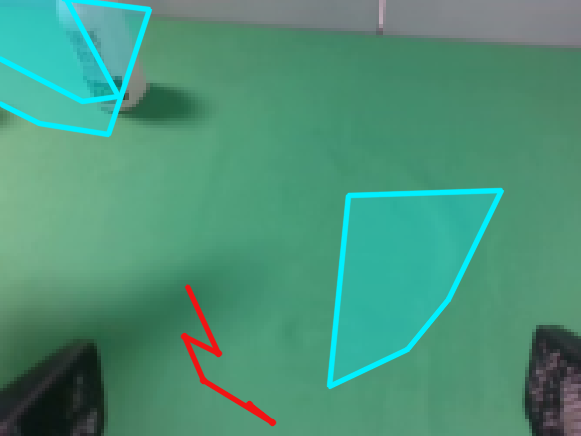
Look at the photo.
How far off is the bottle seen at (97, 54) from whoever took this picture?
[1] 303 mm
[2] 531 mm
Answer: [2]
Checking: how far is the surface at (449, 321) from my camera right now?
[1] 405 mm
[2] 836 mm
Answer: [1]
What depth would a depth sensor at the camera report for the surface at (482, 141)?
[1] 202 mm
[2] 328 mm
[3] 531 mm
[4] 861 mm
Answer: [3]
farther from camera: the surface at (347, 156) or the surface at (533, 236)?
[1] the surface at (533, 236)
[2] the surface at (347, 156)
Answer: [2]
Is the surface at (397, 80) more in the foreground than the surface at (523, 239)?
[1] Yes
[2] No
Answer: [2]
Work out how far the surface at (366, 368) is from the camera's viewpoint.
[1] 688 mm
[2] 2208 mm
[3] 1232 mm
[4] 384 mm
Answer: [4]
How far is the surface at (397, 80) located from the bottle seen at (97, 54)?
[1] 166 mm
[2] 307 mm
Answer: [2]
